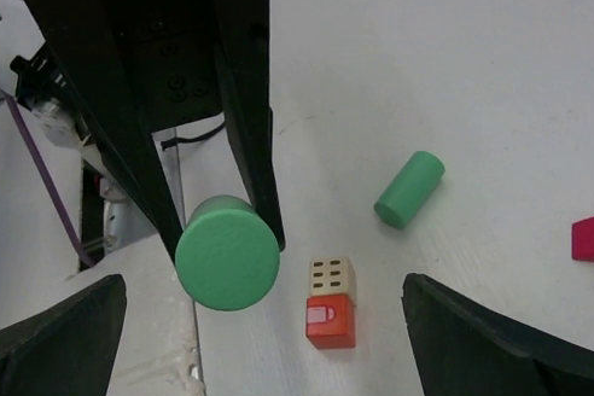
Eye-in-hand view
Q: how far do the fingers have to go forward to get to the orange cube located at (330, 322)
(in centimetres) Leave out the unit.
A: 7.1
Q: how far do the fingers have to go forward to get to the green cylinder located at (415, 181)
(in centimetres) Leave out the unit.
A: 17.4
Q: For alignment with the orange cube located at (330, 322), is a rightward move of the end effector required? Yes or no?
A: yes
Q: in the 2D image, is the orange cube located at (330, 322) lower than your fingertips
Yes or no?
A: yes
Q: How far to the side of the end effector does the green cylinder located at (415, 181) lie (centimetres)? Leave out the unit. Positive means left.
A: -11.3
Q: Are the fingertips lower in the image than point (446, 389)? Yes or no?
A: no
